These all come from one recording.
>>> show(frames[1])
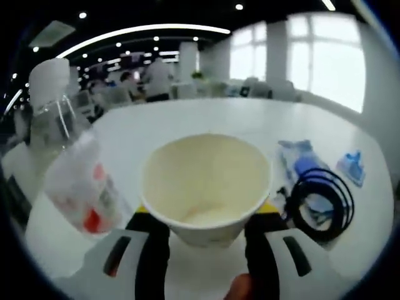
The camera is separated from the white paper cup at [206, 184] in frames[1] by 10.8 centimeters.
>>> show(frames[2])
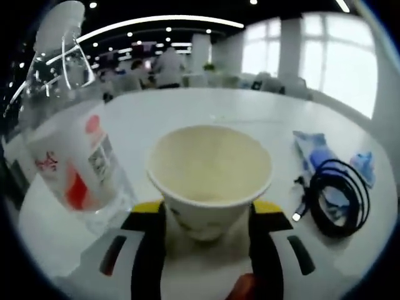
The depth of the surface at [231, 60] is 406.9 centimeters.
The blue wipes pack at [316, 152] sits 19.6 centimeters from the camera.
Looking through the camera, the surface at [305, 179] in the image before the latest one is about 15.5 centimeters away.
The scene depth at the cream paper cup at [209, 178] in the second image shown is 10.6 centimeters.
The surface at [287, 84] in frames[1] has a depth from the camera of 123.2 centimeters.
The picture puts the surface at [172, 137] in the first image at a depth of 33.5 centimeters.
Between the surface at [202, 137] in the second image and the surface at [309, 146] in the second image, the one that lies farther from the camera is the surface at [309, 146] in the second image.
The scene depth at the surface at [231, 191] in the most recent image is 10.1 centimeters.
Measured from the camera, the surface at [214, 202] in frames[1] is 11.6 centimeters away.
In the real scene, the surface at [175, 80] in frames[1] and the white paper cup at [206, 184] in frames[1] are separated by 569.1 centimeters, point to point.
